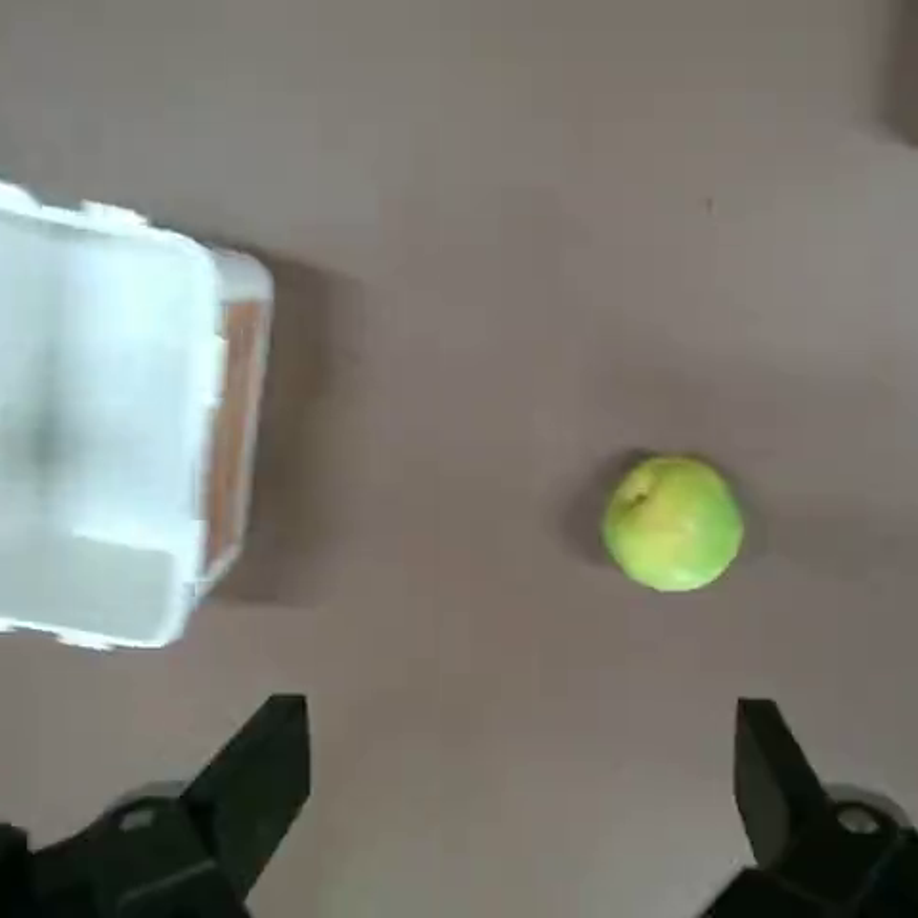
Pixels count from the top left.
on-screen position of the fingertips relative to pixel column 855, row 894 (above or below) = above
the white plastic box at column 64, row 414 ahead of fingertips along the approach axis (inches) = 11.9
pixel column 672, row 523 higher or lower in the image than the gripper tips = higher
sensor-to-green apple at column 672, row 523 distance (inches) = 16.9
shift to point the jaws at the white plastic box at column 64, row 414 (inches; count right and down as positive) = -12.1, -1.8
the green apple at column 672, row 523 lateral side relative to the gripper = right
